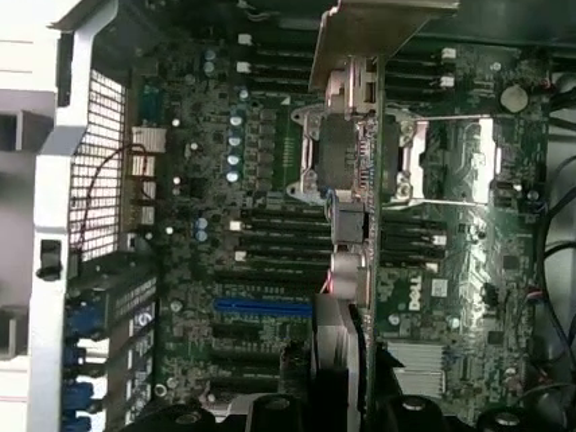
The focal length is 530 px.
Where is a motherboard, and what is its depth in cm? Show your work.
Location: (253, 168)
Opposite edges: (136, 216), (530, 229)
Apparent size = sqrt((530 - 136)^2 + (229 - 216)^2) = 394 px
True size: about 29.2 cm
Depth = focal length * true size / apparent size = 530 * 29.2 / 394 = 39.3 cm
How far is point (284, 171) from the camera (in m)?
0.396
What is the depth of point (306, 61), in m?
0.392
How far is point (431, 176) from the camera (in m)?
0.395
